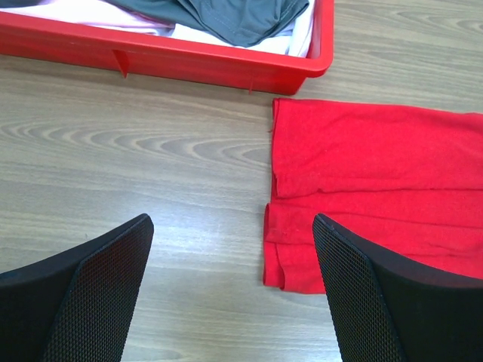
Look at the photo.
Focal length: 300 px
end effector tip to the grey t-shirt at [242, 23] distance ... 10.0in.
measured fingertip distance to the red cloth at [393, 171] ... 10.7in.
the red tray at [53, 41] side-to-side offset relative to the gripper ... 7.4in to the left.
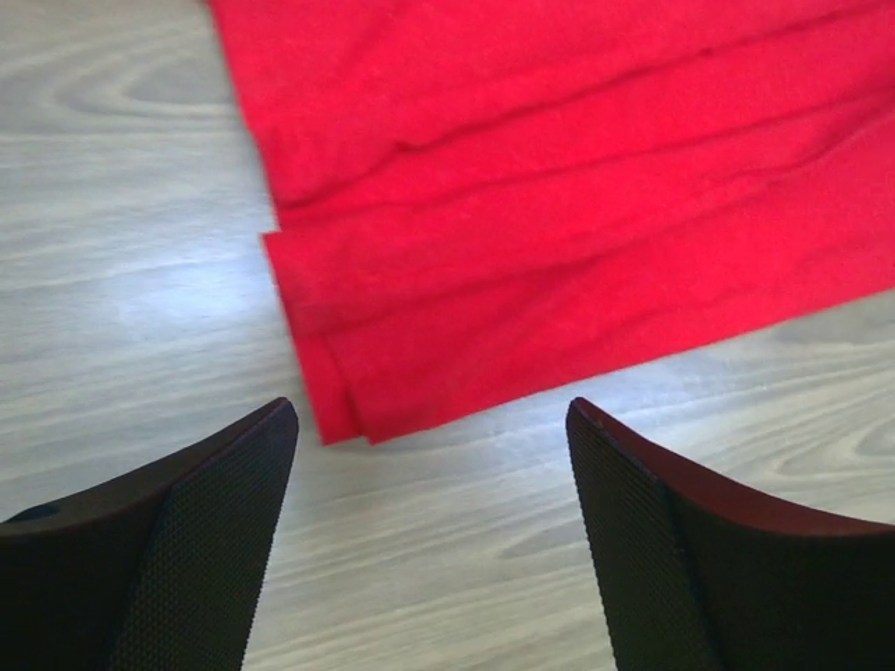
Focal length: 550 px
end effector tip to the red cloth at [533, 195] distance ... 4.5in.
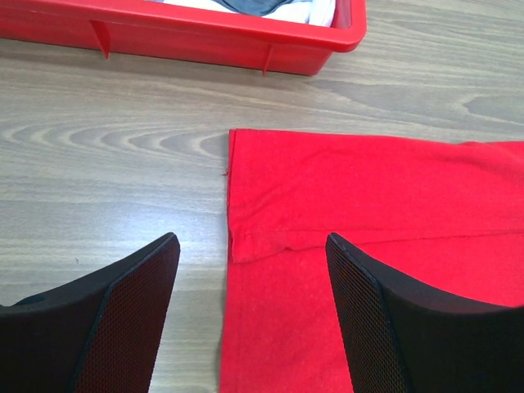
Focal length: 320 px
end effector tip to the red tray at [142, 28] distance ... 8.5in.
